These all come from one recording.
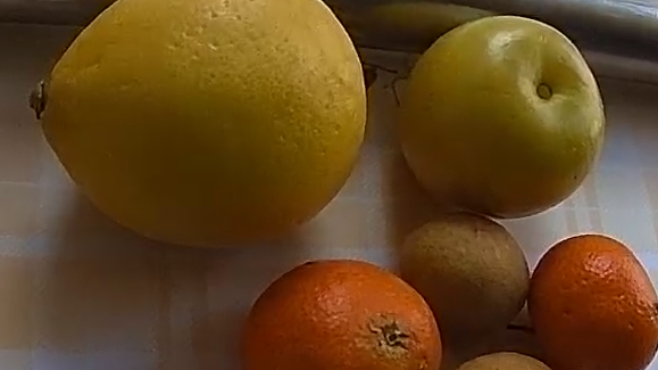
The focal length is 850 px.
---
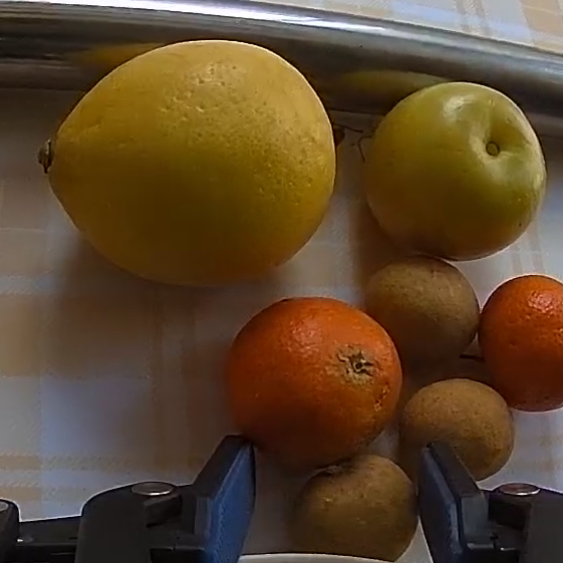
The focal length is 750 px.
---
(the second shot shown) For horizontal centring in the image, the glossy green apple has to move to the left.
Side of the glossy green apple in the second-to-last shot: right.
